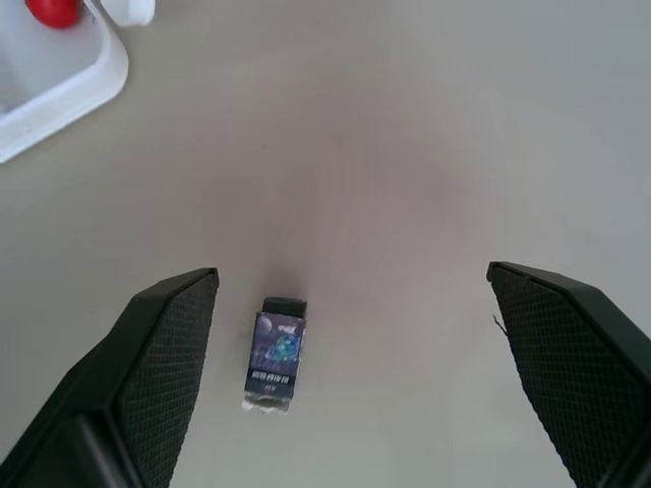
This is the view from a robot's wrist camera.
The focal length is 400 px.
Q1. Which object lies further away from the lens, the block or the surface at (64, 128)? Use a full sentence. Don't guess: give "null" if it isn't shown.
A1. Between the surface at (64, 128) and the block, the one that lies farther from the camera is the surface at (64, 128).

